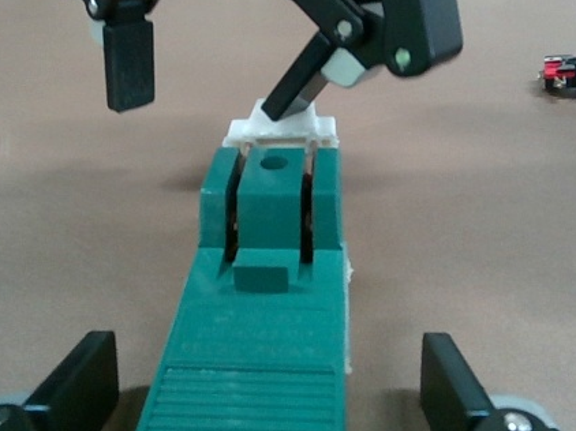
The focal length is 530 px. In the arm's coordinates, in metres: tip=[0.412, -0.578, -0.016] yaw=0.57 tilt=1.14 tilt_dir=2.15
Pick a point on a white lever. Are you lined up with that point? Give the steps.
White lever: pixel (285, 120)
Spot straight below the gripper: (269, 364)
Offset right in the picture ≈ 0.006 m
Offset up in the picture ≈ 0.070 m
Picture right, in the arm's axes = (cos(yaw), sin(yaw)) = (cos(0.57), sin(0.57)) = (0.842, 0.540)
Picture up, in the arm's axes = (-sin(yaw), cos(yaw)) = (-0.540, 0.842)
Move = offset right × picture right + offset up × picture up = 0.006 × (0.842, 0.540) + 0.070 × (-0.540, 0.842) = (-0.033, 0.062) m
Target = tip + move = (0.412, -0.578) + (-0.033, 0.062) = (0.379, -0.516) m
Distance to move = √((-0.033)² + 0.062²) = 0.070 m
Lined up (within 0.02 m)? 0.070 ≥ 0.02, so no
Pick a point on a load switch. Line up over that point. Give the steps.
Load switch: pixel (258, 349)
Spot straight below the gripper: (269, 364)
Offset right in the picture ≈ 0.001 m
Offset up in the picture ≈ -0.026 m (measured parallel to the ground, though from here the point appears above the landing spot)
Picture right, in the arm's axes = (cos(yaw), sin(yaw)) = (cos(0.57), sin(0.57)) = (0.842, 0.540)
Picture up, in the arm's axes = (-sin(yaw), cos(yaw)) = (-0.540, 0.842)
Move = offset right × picture right + offset up × picture up = 0.001 × (0.842, 0.540) + (-0.026) × (-0.540, 0.842) = (0.015, -0.021) m
Target = tip + move = (0.412, -0.578) + (0.015, -0.021) = (0.427, -0.599) m
Distance to move = √(0.015² + (-0.021)²) = 0.026 m
Already lined up (within 0.02 m)? 0.026 ≥ 0.02, so no
